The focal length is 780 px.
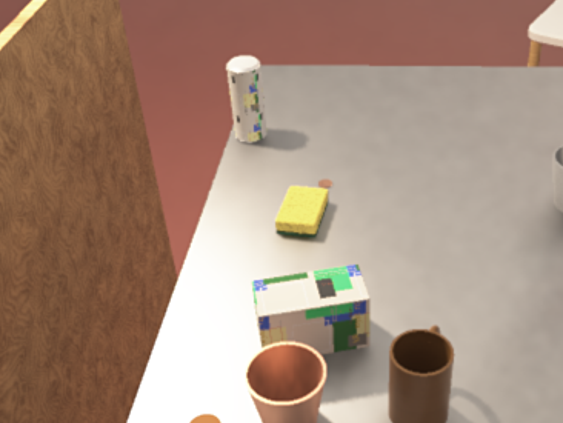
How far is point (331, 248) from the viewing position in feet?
3.54

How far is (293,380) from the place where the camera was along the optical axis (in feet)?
2.81

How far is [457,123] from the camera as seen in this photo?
4.344 ft

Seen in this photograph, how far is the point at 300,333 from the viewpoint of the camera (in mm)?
894

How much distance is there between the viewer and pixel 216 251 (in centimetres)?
109.3

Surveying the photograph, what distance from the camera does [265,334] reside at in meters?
0.89

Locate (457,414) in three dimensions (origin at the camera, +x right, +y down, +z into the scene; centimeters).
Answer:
(19.2, 22.1, 83.4)

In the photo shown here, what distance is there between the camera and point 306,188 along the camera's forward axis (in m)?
1.16

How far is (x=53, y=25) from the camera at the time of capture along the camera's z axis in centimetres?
124.9

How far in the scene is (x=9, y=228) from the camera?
3.666 feet

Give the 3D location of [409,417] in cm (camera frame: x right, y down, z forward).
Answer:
(13.4, 21.5, 80.1)

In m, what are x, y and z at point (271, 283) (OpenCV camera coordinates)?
(-0.012, 0.085, 0.912)
